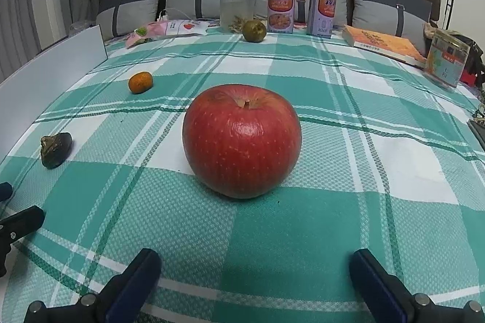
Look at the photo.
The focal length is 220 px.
[request] Suppose a gust pushed the brownish fruit at (142, 80) leftward in the camera's view. Would that bring it nearer to the red apple side to side?
[reply] no
[request] Of the red apple and the brownish fruit at (142, 80), how many sit further right in the photo than the brownish fruit at (142, 80): one or none?
[reply] one
[request] Using a depth slice that isolates whichever of the red apple and the brownish fruit at (142, 80) is nearer, would the slice contain the brownish fruit at (142, 80)?
[reply] no
[request] Stretching a string straight from the camera to each, which of the brownish fruit at (142, 80) or the red apple needs less string?
[reply] the red apple
